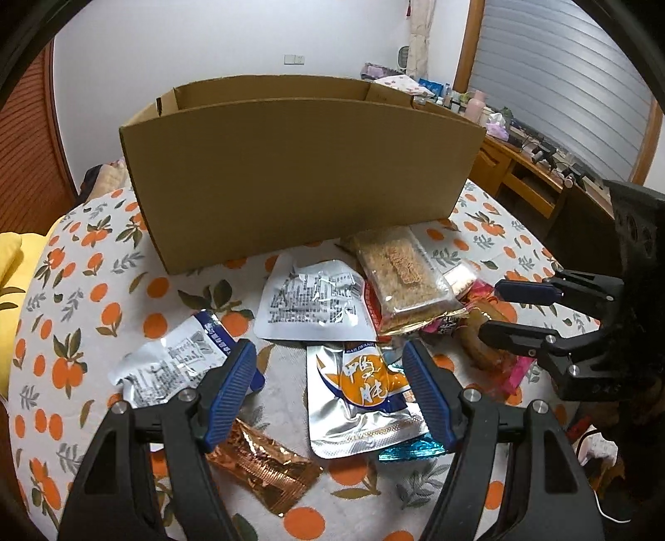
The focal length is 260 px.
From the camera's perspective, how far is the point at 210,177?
0.133m

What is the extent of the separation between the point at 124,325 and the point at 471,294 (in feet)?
0.878

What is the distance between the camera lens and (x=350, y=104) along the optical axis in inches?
5.15

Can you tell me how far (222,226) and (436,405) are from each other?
0.164 metres

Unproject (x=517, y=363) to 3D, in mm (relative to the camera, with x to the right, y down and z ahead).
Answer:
(133, 62, 139)

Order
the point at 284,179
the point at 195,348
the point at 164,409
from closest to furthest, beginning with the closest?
the point at 164,409 < the point at 195,348 < the point at 284,179

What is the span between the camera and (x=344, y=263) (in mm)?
208

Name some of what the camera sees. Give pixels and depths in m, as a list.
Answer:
- silver-and-orange pouch [366,400]: 0.119 m
- blue foil wrapper [412,452]: 0.099 m

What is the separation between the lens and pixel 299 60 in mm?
1447

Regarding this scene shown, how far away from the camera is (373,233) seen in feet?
0.675

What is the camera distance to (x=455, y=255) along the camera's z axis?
23.7 centimetres

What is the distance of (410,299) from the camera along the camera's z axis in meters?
0.158

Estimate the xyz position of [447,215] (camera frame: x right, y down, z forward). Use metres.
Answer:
(0.138, -0.072, 0.276)

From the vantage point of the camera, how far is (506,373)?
0.134m

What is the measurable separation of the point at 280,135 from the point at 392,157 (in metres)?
0.090

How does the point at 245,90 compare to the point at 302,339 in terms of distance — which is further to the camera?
the point at 245,90

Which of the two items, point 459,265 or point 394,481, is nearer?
point 394,481

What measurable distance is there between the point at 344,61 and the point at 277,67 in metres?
0.584
